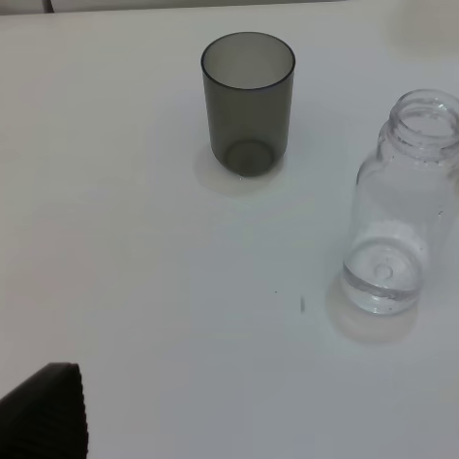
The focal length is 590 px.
If I tell you to grab whichever is farther right in the image, which do you take, the bottle at (411, 188) or the grey cup?
=> the bottle
If the aim is to nudge the grey cup so it ends up nearer the bottle at (411, 188), should the gripper contact the grey cup on its left or right side from the camera's perspective?
=> left
